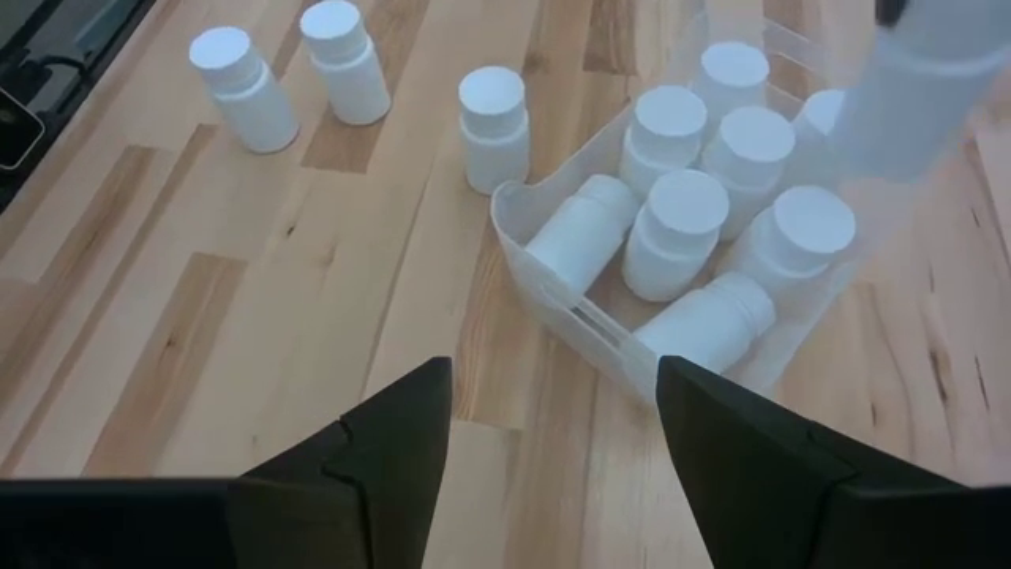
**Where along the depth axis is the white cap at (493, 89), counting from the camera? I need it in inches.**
10.8 inches.

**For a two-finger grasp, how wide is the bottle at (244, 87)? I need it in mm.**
38 millimetres.

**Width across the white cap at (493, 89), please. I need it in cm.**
3.2 centimetres.

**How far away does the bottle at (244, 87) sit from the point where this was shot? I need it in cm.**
30.5 centimetres.

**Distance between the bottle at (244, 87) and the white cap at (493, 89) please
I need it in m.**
0.155 metres.

